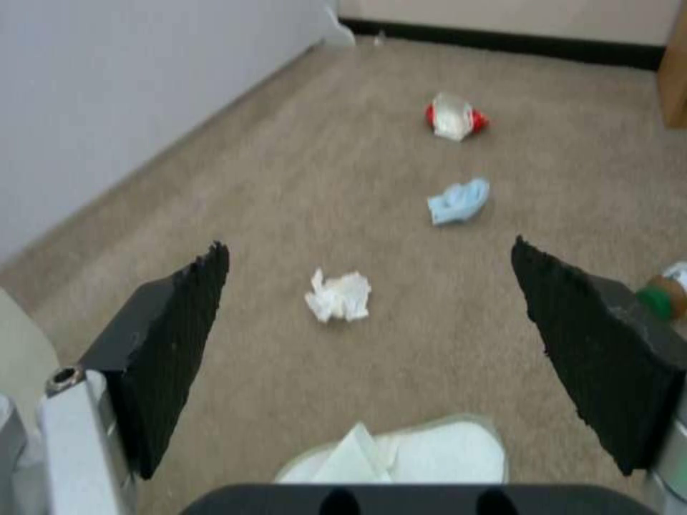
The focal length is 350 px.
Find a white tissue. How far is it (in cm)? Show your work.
Position in the image: (340, 297)
Edges: (306, 293), (367, 299)
Size in the image = sqrt((367 - 306)**2 + (299 - 293)**2) = 61 px
Physical size ~ 10.2 cm
Distance = focal length * physical size / size in the image = 350 * 10.2 / 61 = 58.5 cm
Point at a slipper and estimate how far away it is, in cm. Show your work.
Position in the image: (454, 449)
Edges: (313, 448), (504, 449)
Size in the image = sqrt((504 - 313)**2 + (449 - 448)**2) = 191 px
Physical size ~ 22.0 cm
Distance = focal length * physical size / size in the image = 350 * 22.0 / 191 = 40.3 cm
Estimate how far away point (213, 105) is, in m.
1.032
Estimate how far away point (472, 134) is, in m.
0.895
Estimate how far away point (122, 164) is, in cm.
83.7
